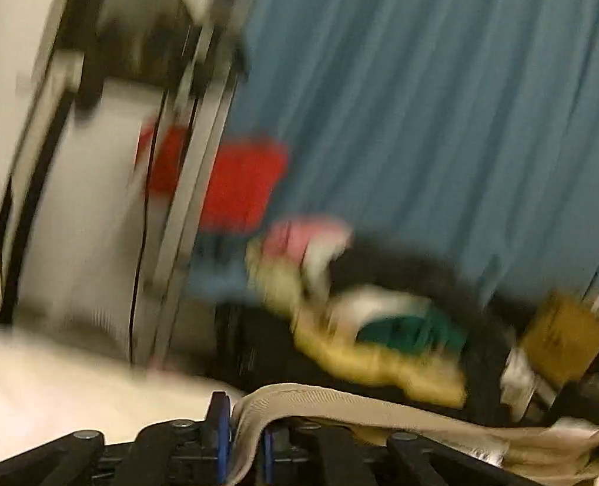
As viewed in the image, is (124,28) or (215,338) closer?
(215,338)

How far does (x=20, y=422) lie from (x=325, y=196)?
1.236 m

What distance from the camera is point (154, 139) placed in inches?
34.15

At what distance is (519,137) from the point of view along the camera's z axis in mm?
1423

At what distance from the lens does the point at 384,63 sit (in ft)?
4.402

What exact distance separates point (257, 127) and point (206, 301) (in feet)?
1.852

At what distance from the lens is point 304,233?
1.259 meters

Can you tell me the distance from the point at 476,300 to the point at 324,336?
44.5 cm

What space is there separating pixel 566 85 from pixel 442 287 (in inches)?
39.99

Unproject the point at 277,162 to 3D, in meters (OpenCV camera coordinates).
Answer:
(-0.048, -0.189, 1.019)

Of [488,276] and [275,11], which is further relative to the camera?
[488,276]

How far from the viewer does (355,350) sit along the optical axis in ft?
3.503

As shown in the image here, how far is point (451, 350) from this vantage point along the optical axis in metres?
1.127

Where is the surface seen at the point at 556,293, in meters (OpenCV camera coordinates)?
(1.102, 0.179, 1.627)

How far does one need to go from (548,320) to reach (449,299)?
776 millimetres

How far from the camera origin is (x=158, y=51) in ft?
4.663

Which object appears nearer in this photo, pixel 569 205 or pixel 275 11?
pixel 275 11

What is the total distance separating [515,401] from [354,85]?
109.0 centimetres

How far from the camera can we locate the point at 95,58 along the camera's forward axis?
1.382 m

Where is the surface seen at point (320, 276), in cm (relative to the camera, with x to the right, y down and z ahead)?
(5.3, 8.7, 113.4)

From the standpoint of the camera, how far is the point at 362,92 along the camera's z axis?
1362 mm
